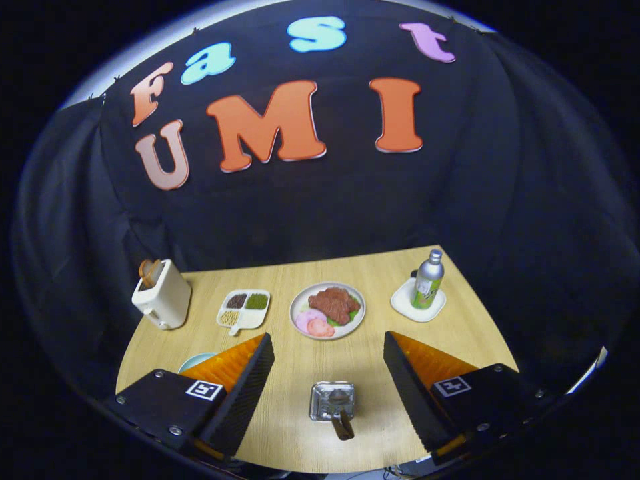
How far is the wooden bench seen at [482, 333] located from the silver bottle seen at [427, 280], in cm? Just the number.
23.9

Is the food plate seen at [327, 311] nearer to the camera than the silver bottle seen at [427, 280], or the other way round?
silver bottle

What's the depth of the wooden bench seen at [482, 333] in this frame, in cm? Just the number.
38.9

